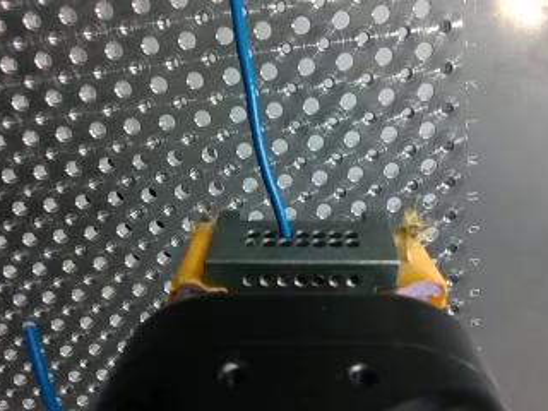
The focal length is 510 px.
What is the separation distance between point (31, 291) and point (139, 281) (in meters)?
0.072

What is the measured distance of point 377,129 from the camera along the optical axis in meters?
0.274

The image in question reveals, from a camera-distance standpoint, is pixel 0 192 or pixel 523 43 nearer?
pixel 523 43

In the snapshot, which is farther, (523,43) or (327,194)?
(327,194)

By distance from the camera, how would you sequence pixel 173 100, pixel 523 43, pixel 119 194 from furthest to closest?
pixel 119 194
pixel 173 100
pixel 523 43

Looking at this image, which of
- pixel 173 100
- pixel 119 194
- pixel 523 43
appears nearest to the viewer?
pixel 523 43

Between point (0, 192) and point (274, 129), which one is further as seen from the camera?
point (0, 192)

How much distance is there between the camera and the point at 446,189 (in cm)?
28.0

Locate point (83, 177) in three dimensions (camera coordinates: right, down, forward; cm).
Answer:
(-11.1, -1.6, 30.5)

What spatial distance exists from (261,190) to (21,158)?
0.140 meters

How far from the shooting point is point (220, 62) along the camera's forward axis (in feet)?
0.896

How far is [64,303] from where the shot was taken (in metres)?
0.337

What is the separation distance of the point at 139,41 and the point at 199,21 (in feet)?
0.112

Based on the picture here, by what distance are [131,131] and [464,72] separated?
182 millimetres

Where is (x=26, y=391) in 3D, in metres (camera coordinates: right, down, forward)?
(-0.171, 0.129, 0.365)

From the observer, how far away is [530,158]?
269mm

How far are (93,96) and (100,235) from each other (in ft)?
0.272

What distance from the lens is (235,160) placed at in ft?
0.951

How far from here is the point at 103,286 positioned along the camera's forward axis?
1.079 ft

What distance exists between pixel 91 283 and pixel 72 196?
58 mm

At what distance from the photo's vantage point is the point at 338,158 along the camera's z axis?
285 mm

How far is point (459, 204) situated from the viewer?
28.2 cm

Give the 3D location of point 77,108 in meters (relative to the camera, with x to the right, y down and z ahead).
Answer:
(-0.108, -0.054, 0.292)
